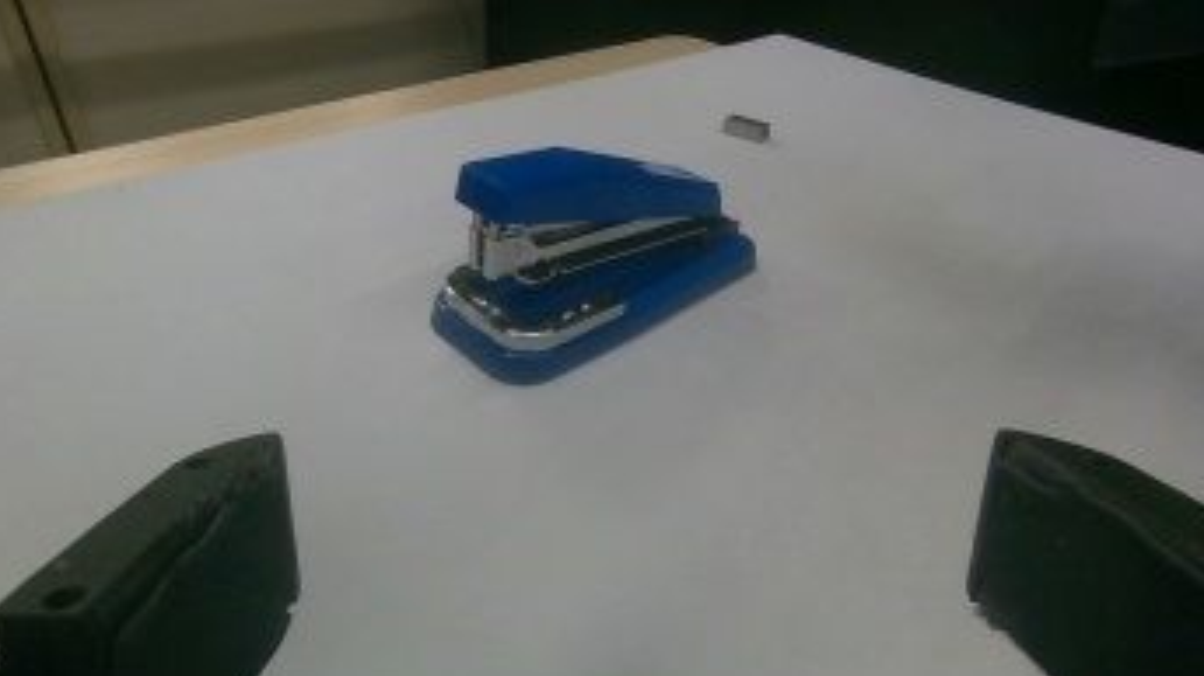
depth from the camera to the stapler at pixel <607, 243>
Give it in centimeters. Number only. 27.2
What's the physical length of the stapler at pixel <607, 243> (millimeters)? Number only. 108
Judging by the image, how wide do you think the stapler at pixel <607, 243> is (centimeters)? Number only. 7.0
